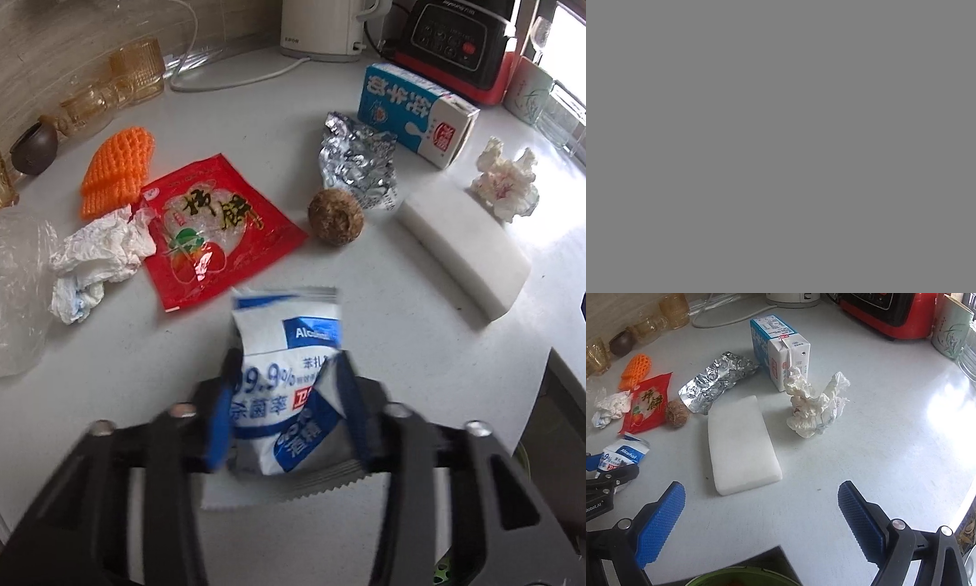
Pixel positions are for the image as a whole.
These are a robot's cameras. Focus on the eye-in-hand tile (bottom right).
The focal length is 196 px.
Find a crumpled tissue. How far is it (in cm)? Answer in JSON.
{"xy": [815, 408], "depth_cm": 17.6}
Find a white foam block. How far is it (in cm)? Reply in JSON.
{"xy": [741, 443], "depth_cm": 19.0}
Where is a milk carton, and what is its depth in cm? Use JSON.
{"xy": [780, 354], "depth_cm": 20.1}
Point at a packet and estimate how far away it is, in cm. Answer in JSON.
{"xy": [624, 454], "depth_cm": 18.4}
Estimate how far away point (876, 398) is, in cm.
22.6
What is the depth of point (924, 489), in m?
0.149
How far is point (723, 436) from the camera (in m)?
0.198
